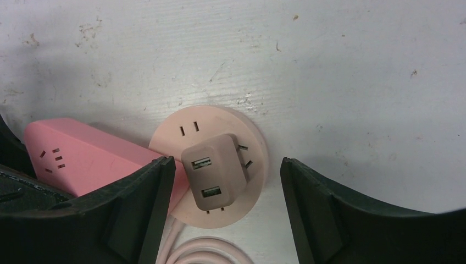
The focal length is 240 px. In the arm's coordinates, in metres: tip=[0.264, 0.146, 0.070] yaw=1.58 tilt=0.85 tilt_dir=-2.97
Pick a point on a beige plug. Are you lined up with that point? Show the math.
Beige plug: at (214, 168)
Going straight down, the gripper lands at: (226, 160)
Offset right in the image ≈ -0.007 m
Offset up in the image ≈ -0.004 m
Image right, in the arm's axes = (cos(yaw), sin(yaw)) = (cos(1.58), sin(1.58)) = (-0.009, 1.000)
Image up, in the arm's axes = (-sin(yaw), cos(yaw)) = (-1.000, -0.009)
Move = offset right × image right + offset up × image up = -0.007 × (-0.009, 1.000) + (-0.004) × (-1.000, -0.009) = (0.004, -0.007) m
Target = tip + move = (0.264, 0.146) + (0.004, -0.007) = (0.268, 0.139) m
Distance to move = √(0.004² + (-0.007)²) = 0.008 m
Lined up (within 0.02 m)? 0.008 < 0.02, so yes
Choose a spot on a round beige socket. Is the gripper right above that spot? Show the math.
Round beige socket: at (201, 122)
Going straight down, the gripper lands at: (226, 160)
Offset right in the image ≈ -0.028 m
Offset up in the image ≈ 0.024 m
Image right, in the arm's axes = (cos(yaw), sin(yaw)) = (cos(1.58), sin(1.58)) = (-0.009, 1.000)
Image up, in the arm's axes = (-sin(yaw), cos(yaw)) = (-1.000, -0.009)
Move = offset right × image right + offset up × image up = -0.028 × (-0.009, 1.000) + 0.024 × (-1.000, -0.009) = (-0.024, -0.028) m
Target = tip + move = (0.264, 0.146) + (-0.024, -0.028) = (0.240, 0.118) m
Distance to move = √((-0.024)² + (-0.028)²) = 0.037 m
Lined up (within 0.02 m)? 0.037 ≥ 0.02, so no
